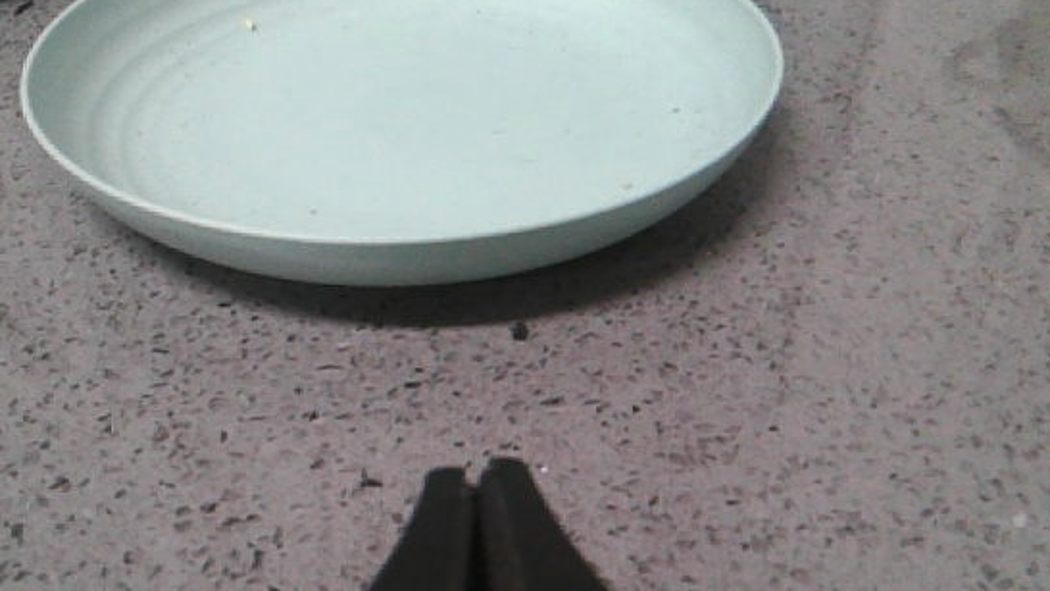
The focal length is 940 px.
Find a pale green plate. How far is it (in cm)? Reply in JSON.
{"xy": [399, 85], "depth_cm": 28.6}
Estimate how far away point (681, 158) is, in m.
0.252
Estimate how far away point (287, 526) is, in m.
0.163
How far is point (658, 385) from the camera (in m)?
0.190
